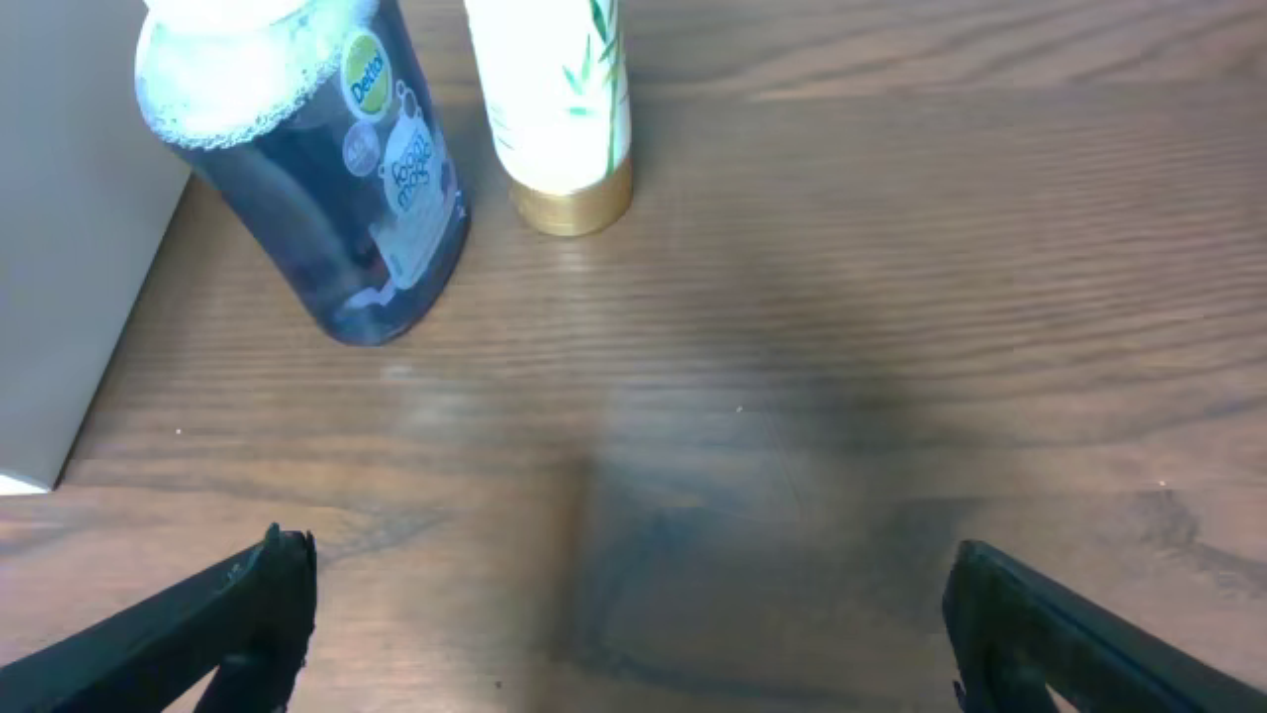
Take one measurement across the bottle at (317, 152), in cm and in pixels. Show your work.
Real span ~ 6.7 cm
Endpoints: (213, 189), (432, 113)
Span in pixels = sqrt((432 - 213)**2 + (189 - 113)**2) = 232 px
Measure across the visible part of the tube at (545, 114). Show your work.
Real span ~ 4.6 cm
Endpoints: (490, 123), (629, 101)
Span in pixels = sqrt((629 - 490)**2 + (123 - 101)**2) = 141 px
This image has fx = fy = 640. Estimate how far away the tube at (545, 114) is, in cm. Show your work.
Depth = focal length * real span / span in pixels = 640 * 4.6 / 141 = 20.9 cm
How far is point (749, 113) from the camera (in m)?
0.272
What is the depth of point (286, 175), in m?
0.161
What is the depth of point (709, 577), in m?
0.179
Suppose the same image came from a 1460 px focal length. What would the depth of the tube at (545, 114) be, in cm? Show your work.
Depth = focal length * real span / span in pixels = 1460 * 4.6 / 141 = 47.6 cm
